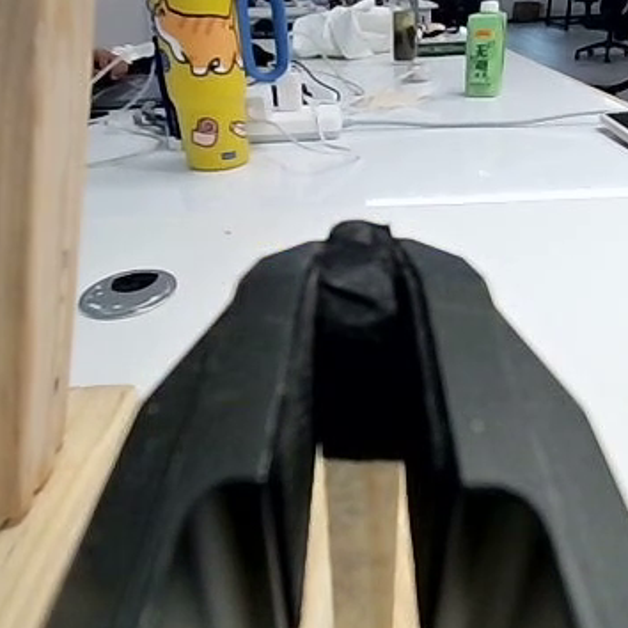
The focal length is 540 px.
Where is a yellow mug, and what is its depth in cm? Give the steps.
Position in the image: (203, 27)
Edge pixels: (165, 68), (289, 43)
Size in pixels = sqrt((289 - 165)**2 + (68 - 43)**2) = 126 px
Real size ~ 13.2 cm
Distance = focal length * real size / size in pixels = 540 * 13.2 / 126 = 56.6 cm
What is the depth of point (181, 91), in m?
0.555
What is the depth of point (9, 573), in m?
0.151
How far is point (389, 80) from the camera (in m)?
0.958
